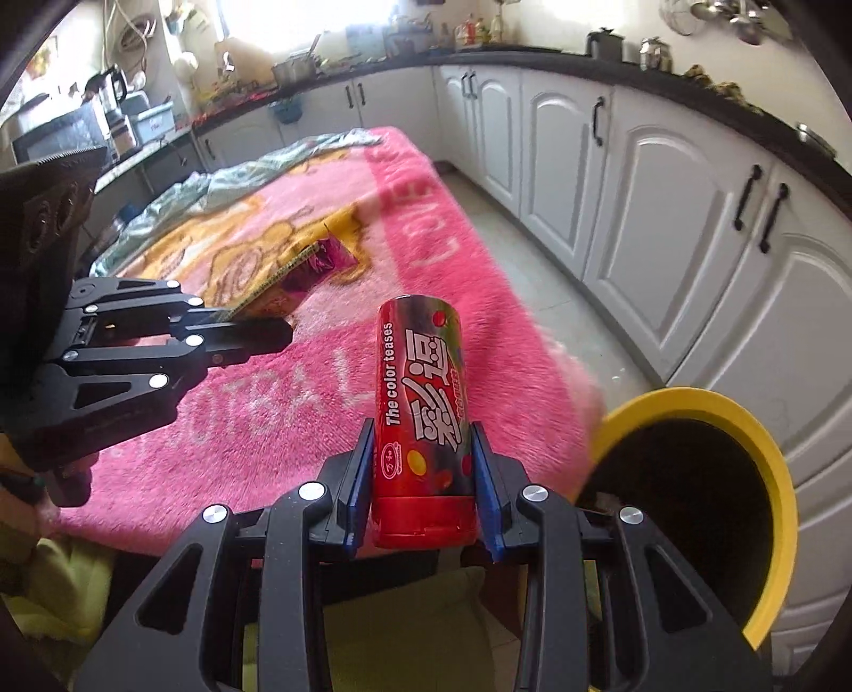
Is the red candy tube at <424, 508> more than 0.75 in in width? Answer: Yes.
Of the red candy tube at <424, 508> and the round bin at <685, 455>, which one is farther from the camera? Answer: The round bin.
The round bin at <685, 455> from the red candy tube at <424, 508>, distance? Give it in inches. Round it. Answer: 12 in.
